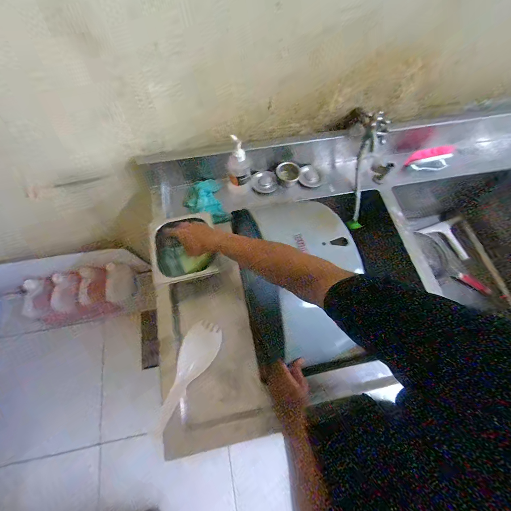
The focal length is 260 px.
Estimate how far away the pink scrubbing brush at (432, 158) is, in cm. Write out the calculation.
Edge pixels: (404, 163), (453, 156)
Physical size across the line of sight ≈ 16.5 cm
Size in the image = √((453 − 404)² + (163 − 156)²) = 49 px
Depth = focal length × physical size ÷ size in the image = 260 × 16.5 ÷ 49 = 87.6 cm
